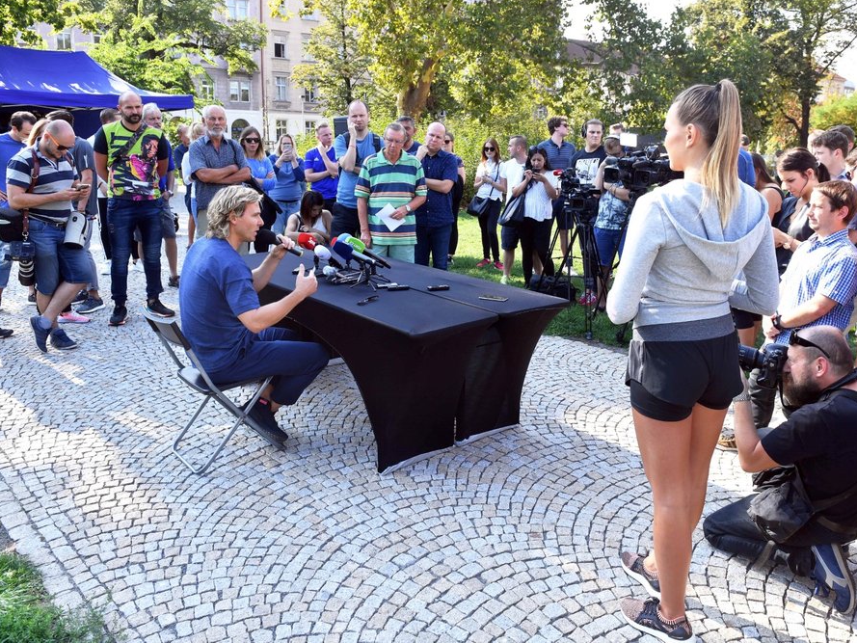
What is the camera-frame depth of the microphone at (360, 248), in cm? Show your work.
Opposite edges: (344, 233), (386, 268)
Real size across the view ≈ 35.5 cm
Size in the image = √((386 - 344)² + (268 - 233)²) = 55 px
Focal length ≈ 690 px
Depth = focal length · real size / size in the image = 690 · 35.5 / 55 = 445.4 cm
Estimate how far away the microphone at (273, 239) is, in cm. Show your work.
Opposite edges: (254, 244), (300, 249)
Real size across the view ≈ 31.3 cm
Size in the image = √((300 - 254)² + (249 - 244)²) = 46 px
Depth = focal length · real size / size in the image = 690 · 31.3 / 46 = 469.5 cm
